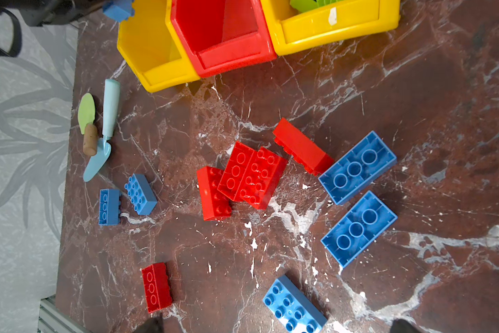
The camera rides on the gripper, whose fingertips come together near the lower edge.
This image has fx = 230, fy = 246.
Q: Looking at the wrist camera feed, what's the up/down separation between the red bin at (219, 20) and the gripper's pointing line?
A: 5.9 inches up
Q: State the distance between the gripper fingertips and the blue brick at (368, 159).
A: 6.7 inches
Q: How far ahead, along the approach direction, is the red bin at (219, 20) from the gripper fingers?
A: 13.1 inches
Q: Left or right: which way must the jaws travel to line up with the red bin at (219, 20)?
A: Left
